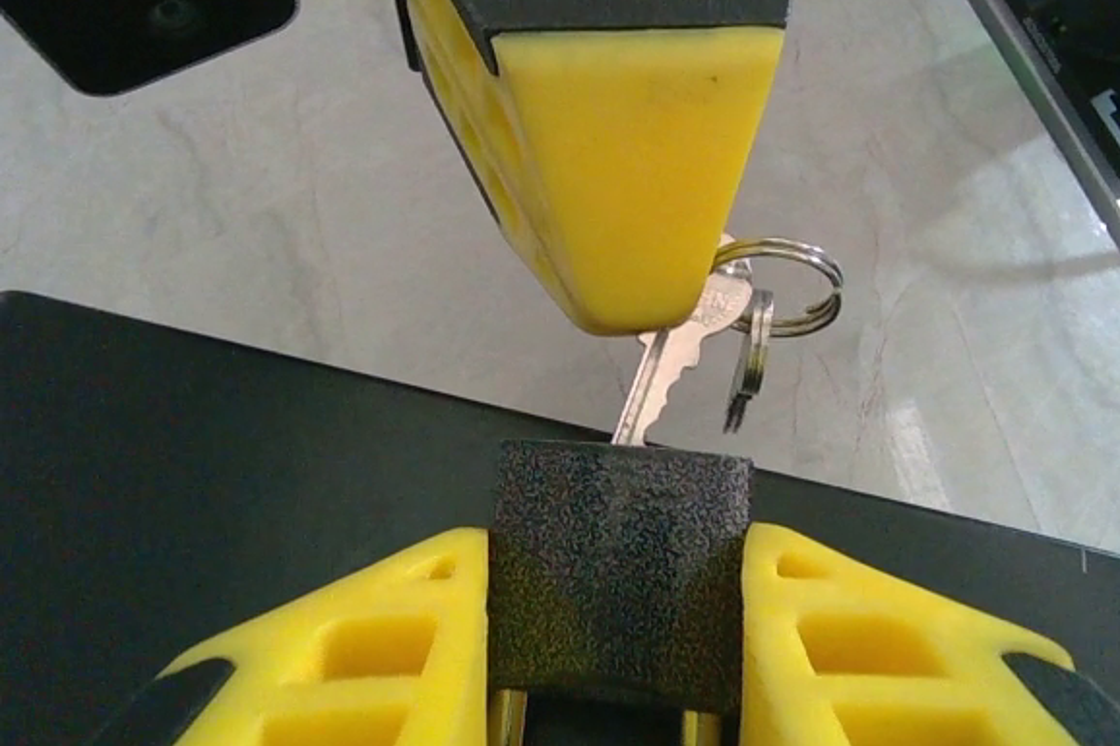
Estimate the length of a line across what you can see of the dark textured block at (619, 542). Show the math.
Physical size ≈ 2.6 cm
Opposite edges: (610, 698), (625, 448)
Apparent size = √((625 - 610)² + (698 - 448)²) = 250 px
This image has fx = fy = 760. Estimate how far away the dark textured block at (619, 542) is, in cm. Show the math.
Depth = focal length · physical size / apparent size = 760 · 2.6 / 250 = 7.9 cm
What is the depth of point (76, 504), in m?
0.11
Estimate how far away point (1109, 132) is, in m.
0.39
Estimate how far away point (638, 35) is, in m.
0.09
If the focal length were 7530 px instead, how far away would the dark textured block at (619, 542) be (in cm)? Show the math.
Depth = focal length · physical size / apparent size = 7530 · 2.6 / 250 = 78.3 cm
